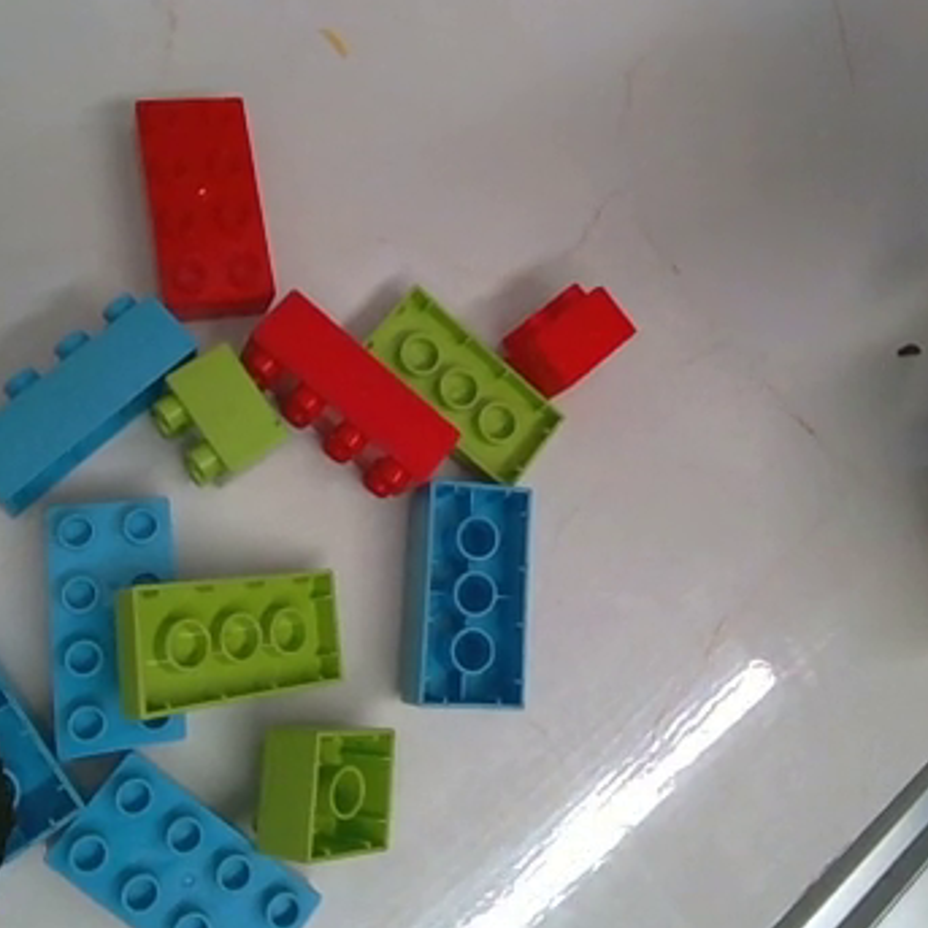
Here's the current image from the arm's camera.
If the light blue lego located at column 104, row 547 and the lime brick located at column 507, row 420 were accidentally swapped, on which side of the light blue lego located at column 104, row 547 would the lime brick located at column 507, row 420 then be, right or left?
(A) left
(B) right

A

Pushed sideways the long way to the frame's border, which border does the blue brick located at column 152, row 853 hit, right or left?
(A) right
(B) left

A

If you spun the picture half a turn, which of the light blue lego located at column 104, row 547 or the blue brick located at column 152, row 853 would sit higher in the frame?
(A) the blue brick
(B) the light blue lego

A

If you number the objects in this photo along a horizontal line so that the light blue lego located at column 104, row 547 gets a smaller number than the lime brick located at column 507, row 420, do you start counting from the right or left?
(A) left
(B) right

A

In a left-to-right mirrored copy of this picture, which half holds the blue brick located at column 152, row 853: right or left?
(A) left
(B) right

B

